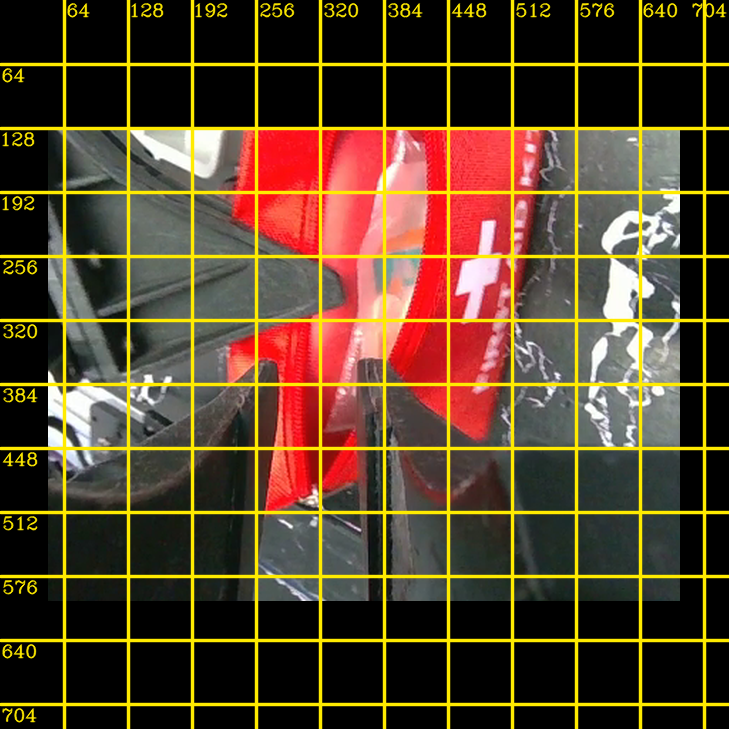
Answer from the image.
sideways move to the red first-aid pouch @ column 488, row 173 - right: 5.8 cm
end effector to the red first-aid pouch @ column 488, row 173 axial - 7.3 cm
